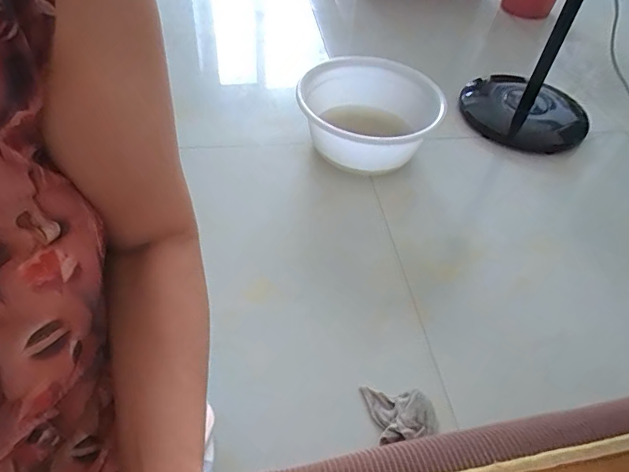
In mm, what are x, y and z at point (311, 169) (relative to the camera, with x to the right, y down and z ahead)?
(-7, -166, 1153)

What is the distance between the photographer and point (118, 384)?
0.946 feet

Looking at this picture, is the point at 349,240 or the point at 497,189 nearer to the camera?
the point at 349,240

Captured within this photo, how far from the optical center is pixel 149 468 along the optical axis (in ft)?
0.853

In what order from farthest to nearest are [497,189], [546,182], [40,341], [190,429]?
[497,189] > [546,182] > [190,429] > [40,341]

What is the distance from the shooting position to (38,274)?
0.236 metres

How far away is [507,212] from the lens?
1.572 meters

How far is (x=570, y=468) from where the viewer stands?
32.4cm

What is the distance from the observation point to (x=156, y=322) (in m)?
0.299

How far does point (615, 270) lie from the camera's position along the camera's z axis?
1611 mm

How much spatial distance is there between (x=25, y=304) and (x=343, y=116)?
1.079 m

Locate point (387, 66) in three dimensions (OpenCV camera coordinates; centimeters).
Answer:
(18.9, -43.9, 118.9)

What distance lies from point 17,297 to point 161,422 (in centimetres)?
10.8

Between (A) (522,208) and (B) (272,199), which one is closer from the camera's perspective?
(B) (272,199)

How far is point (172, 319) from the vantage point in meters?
0.303

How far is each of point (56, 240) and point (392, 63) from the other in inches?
43.05

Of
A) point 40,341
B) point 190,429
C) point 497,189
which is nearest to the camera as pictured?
point 40,341

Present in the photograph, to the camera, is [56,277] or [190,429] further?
[190,429]

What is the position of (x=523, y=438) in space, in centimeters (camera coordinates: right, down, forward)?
(16.9, 16.4, 37.2)

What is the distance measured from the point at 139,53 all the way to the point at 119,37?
1.3cm

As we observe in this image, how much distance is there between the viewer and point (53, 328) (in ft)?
0.793

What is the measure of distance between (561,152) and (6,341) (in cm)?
137.3

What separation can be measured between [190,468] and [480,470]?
0.644ft
